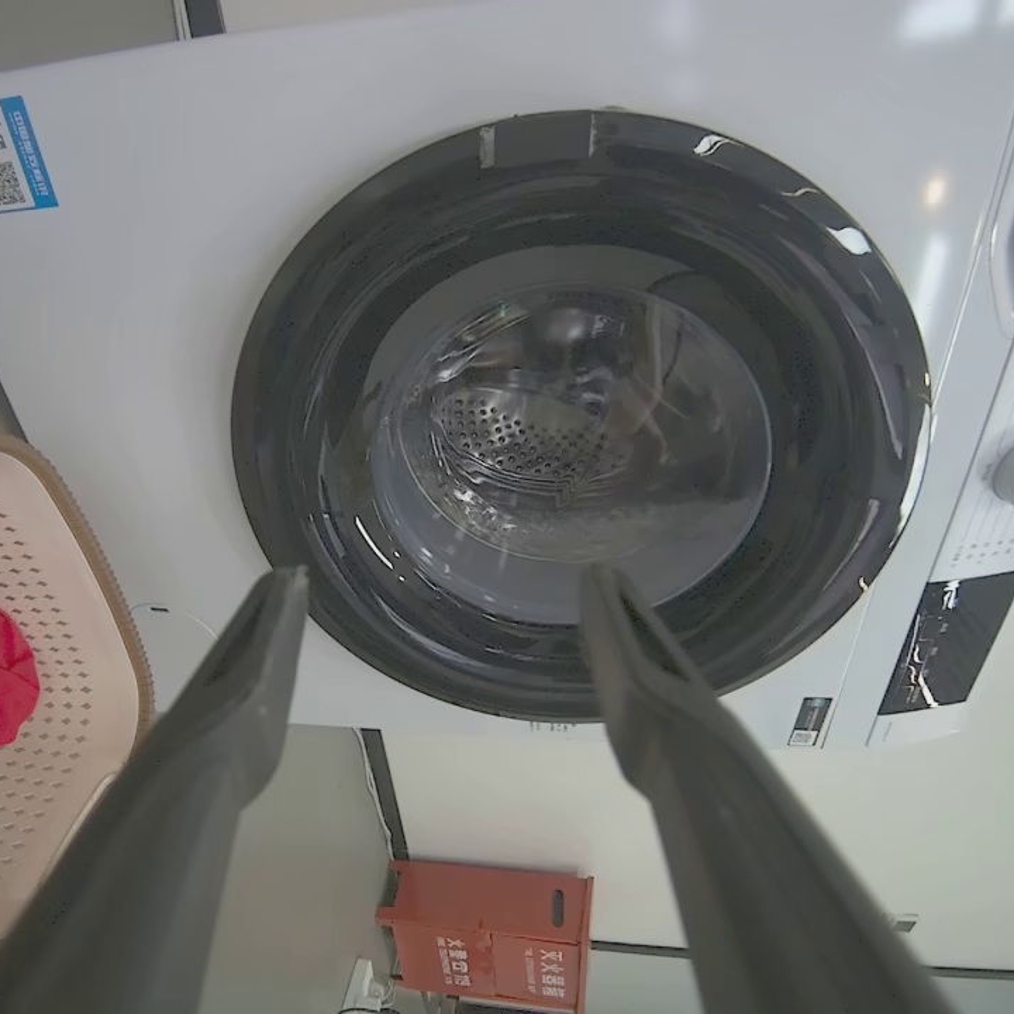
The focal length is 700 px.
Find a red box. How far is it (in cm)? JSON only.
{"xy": [487, 937], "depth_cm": 160.5}
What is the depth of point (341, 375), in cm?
51.2
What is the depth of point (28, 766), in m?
0.525
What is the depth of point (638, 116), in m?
0.401
